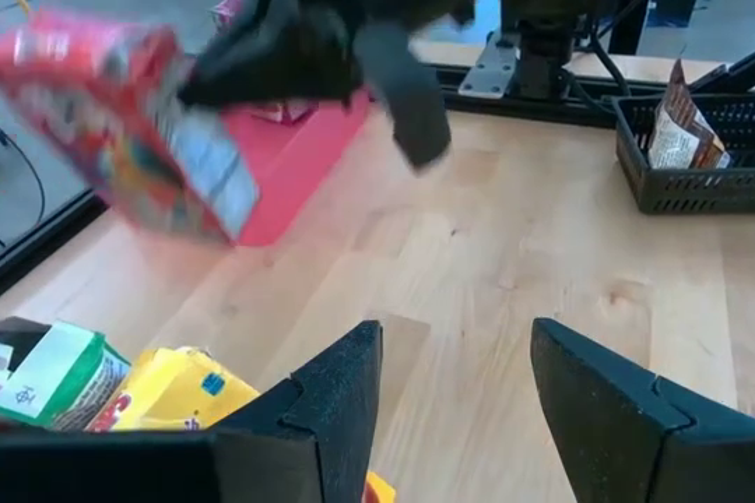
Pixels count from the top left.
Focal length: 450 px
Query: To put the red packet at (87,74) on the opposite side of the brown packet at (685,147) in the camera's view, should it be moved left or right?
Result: right
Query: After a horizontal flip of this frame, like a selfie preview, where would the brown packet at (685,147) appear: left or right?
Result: left
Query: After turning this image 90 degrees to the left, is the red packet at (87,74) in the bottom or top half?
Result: bottom
